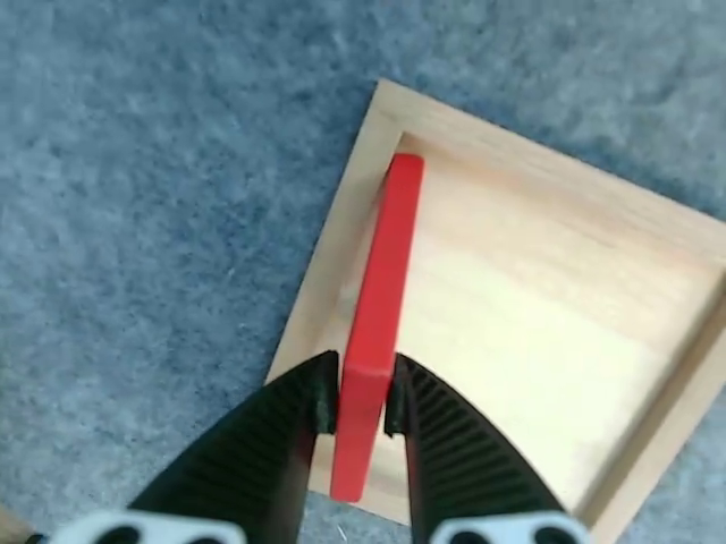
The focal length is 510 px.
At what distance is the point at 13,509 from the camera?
177 mm

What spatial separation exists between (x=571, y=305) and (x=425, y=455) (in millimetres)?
77

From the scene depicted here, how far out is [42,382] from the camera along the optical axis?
162 millimetres

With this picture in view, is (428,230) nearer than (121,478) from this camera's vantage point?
Yes

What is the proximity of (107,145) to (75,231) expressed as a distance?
0.027 meters

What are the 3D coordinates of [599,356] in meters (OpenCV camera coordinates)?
(0.065, 0.025, 0.151)

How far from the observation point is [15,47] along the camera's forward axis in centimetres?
13.4

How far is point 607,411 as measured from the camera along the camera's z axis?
0.511ft

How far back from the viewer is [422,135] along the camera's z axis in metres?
0.128

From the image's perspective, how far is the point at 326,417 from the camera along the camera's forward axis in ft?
0.357

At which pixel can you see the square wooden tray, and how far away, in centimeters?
(330, 243), 13.7 centimeters

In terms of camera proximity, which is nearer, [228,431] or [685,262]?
[228,431]

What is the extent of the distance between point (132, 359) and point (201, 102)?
0.081 meters

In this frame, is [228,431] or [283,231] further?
[283,231]

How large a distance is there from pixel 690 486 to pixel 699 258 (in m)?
0.077

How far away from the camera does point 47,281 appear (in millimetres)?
153

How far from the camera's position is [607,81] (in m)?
0.131

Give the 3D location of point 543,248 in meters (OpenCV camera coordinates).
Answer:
(0.046, -0.007, 0.142)
